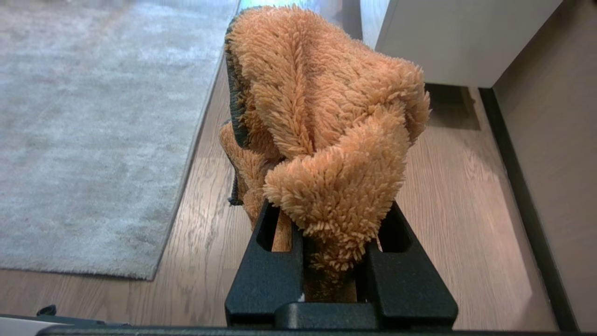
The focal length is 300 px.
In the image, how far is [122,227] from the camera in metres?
0.72

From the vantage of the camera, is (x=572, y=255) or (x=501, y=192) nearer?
(x=572, y=255)

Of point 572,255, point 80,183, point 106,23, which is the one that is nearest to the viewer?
point 572,255

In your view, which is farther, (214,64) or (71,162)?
(214,64)

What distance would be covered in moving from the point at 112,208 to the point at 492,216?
102.4 cm

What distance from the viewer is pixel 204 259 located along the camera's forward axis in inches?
27.74

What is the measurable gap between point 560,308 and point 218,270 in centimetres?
78.7

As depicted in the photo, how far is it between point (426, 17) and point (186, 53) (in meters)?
0.79

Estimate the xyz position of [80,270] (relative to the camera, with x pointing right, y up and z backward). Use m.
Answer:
(-0.488, -0.243, -0.664)

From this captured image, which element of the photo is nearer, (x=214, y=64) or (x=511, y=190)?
(x=511, y=190)

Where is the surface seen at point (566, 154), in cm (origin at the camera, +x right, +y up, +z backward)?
(63.0, 2.1, -67.2)

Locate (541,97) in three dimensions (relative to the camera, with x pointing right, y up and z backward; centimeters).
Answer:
(64.5, 17.5, -76.4)

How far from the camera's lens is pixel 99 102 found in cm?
92.0

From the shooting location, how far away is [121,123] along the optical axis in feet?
2.91

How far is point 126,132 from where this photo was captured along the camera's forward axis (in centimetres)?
87.0

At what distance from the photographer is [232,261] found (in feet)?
2.31

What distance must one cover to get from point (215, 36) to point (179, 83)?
26.6cm

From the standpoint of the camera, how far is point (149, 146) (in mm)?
853

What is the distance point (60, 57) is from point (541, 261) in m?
1.56

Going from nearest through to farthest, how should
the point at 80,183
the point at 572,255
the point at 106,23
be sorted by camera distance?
the point at 572,255 < the point at 80,183 < the point at 106,23

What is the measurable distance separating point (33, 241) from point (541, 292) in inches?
48.70

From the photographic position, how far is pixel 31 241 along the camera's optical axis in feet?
2.28

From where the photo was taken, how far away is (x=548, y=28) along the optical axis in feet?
2.49
